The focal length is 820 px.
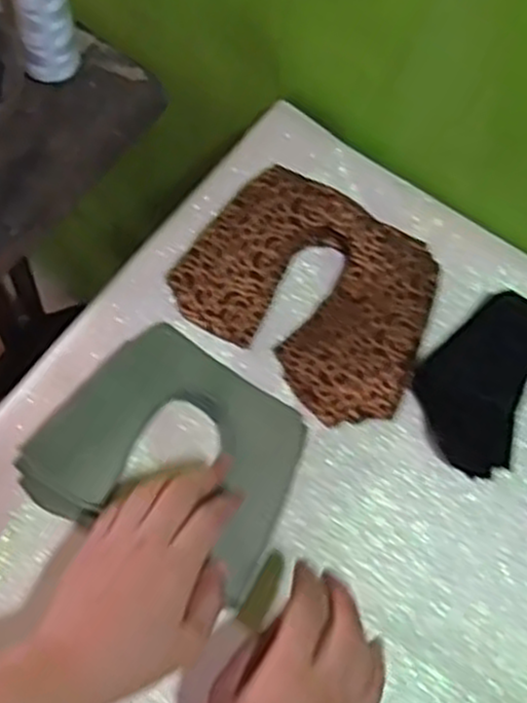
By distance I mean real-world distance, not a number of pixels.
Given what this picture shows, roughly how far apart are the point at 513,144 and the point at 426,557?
26.8cm

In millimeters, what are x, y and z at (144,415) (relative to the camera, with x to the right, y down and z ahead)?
(-78, 42, 526)

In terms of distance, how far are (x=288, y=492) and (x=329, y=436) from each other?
0.047 meters

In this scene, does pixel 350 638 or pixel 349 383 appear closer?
pixel 350 638

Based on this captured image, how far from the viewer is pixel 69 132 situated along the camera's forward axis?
62.0cm

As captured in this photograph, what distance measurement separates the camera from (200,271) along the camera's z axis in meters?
0.552

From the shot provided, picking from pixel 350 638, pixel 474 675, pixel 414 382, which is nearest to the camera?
pixel 350 638

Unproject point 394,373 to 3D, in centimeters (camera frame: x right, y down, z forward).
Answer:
(8.5, 1.4, 55.4)

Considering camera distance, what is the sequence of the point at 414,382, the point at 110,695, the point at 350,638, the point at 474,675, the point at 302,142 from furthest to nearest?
the point at 302,142 > the point at 414,382 > the point at 474,675 > the point at 350,638 > the point at 110,695

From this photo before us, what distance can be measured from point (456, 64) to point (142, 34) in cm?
35.4

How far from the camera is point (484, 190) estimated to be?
59.3 centimetres

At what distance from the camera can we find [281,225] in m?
0.573

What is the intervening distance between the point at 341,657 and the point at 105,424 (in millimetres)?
198

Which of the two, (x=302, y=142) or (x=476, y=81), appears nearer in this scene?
(x=476, y=81)

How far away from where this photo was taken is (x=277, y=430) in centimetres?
54.0

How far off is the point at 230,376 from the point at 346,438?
86 millimetres

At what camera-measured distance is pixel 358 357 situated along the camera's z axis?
1.817 ft

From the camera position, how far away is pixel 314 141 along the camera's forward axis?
0.624 meters

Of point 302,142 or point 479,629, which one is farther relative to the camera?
point 302,142

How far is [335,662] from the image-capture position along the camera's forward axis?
428mm

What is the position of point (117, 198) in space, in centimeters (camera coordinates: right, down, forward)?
(-19.3, -20.2, 106.1)

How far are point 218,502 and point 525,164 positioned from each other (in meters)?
0.298

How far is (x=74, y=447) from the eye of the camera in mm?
505
